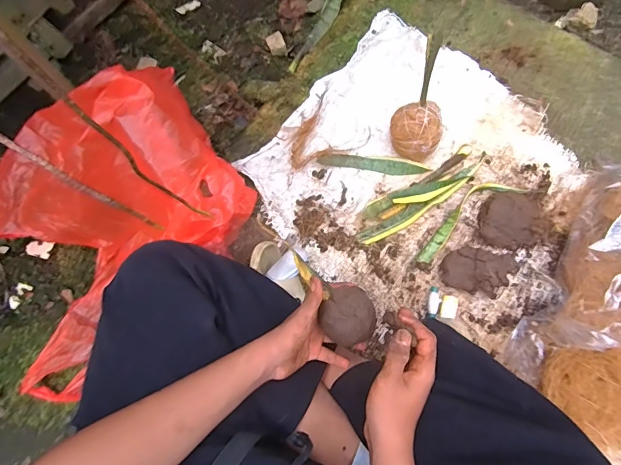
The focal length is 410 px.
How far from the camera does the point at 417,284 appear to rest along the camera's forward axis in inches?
28.00

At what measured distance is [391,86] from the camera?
80.6 cm

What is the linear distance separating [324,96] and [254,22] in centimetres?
26.8

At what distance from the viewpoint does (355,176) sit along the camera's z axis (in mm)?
764

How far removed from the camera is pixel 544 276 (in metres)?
0.70

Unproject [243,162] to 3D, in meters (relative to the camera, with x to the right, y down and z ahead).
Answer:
(-0.121, -0.131, 0.775)

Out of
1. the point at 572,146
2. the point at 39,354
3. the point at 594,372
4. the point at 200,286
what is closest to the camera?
the point at 200,286

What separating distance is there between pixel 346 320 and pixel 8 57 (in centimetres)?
71.1

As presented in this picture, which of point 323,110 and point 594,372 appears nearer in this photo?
point 594,372

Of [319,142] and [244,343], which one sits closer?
[244,343]

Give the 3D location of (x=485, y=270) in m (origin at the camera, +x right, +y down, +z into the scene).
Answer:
(0.305, 0.066, 0.684)

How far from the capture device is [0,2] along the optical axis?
0.69 m

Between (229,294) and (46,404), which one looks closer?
(229,294)

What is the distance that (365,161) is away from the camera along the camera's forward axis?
768mm

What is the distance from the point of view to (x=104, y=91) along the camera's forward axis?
588 mm

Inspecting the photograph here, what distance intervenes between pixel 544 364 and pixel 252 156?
2.024ft

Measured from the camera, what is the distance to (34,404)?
0.68 meters

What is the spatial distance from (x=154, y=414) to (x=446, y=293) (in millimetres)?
488

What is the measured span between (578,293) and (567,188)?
0.712ft

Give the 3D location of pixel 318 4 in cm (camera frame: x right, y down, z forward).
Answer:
(2.1, -50.0, 88.8)

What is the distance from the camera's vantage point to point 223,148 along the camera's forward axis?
80.1 cm

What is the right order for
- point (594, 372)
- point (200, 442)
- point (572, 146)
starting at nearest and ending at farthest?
1. point (200, 442)
2. point (594, 372)
3. point (572, 146)

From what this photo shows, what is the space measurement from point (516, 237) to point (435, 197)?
0.520ft
